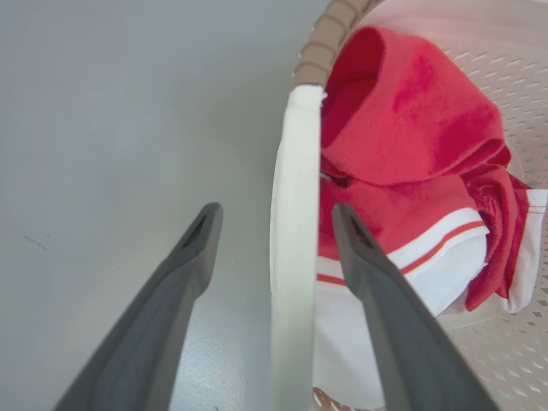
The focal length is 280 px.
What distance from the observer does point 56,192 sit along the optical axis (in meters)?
0.18

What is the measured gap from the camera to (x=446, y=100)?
110 mm

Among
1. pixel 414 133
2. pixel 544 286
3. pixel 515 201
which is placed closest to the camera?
pixel 414 133

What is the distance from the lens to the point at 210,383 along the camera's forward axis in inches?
8.26

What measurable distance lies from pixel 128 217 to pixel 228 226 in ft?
0.23

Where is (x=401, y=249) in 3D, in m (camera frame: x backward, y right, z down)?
(-0.113, 0.051, 0.018)

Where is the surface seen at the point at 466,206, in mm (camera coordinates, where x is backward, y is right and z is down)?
(-129, 89, 0)

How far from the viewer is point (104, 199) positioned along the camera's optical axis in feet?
0.61

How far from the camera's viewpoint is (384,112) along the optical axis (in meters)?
0.10

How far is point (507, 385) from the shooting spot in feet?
0.59

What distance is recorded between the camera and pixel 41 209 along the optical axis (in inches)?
7.02

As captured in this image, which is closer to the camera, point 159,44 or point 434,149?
point 434,149

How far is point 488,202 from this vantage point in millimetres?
157

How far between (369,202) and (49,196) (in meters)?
0.20

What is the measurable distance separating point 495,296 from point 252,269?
0.20 metres

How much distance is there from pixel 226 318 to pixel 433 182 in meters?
0.17

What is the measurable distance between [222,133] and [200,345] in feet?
0.52

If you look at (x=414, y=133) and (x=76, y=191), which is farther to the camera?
(x=76, y=191)

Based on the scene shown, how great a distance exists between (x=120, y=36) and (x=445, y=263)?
24.0 cm

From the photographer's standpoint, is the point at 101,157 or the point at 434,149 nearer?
the point at 434,149

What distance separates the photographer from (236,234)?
8.17 inches

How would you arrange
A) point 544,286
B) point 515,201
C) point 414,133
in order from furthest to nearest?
point 544,286, point 515,201, point 414,133

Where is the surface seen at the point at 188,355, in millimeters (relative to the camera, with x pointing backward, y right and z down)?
(-204, -63, 110)
